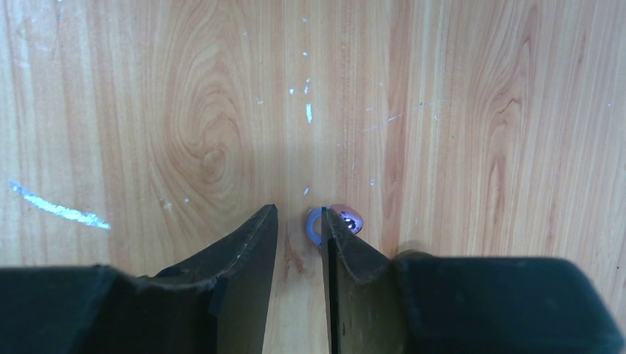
I'm trying to figure out if point (317, 155) or point (238, 282) is closer to the camera. Which?
1: point (238, 282) 2: point (317, 155)
1: point (238, 282)

What's the front-to-back distance from point (335, 119) to point (511, 138), relative to the camera?
1: 4 centimeters 2: 6 centimeters
2: 6 centimeters

Of point (589, 252) and point (489, 223), which has the smaller depth?
1: point (589, 252) 2: point (489, 223)
2: point (489, 223)

Could you tell me how far apart point (511, 138) and point (489, 223) really are?
1: 47 centimeters 2: 6 centimeters 3: 12 centimeters 4: 24 centimeters
2: 6 centimeters

Kindly provide the distance between point (539, 136) and point (238, 282).
1: 25 centimeters 2: 45 centimeters
1: 25 centimeters

How far does point (317, 155) sit from point (335, 119)?
1: 1 centimeter 2: 2 centimeters
2: 2 centimeters

Estimate the camera's range to point (539, 136).
1: 12 centimeters 2: 92 centimeters 3: 24 centimeters 4: 47 centimeters
3: 24 centimeters

